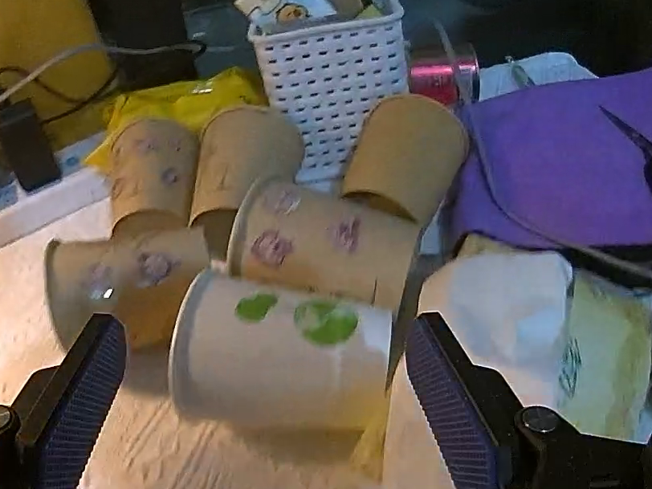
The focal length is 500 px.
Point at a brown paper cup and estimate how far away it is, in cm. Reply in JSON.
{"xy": [413, 146], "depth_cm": 26.7}
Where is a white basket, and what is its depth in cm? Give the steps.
Location: (328, 74)
Endpoints: (272, 106), (407, 79)
Size in the image = √((407 - 272)² + (106 - 79)²) = 138 px
Real size ≈ 9.2 cm
Distance from the camera = focal length · real size / size in the image = 500 · 9.2 / 138 = 33.3 cm
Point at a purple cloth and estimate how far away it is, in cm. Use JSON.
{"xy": [564, 168], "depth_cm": 26.1}
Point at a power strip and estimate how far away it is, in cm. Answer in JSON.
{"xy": [2, 215], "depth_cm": 36.3}
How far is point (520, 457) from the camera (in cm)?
6.9
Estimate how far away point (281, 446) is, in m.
0.20
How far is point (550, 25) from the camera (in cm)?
62.1
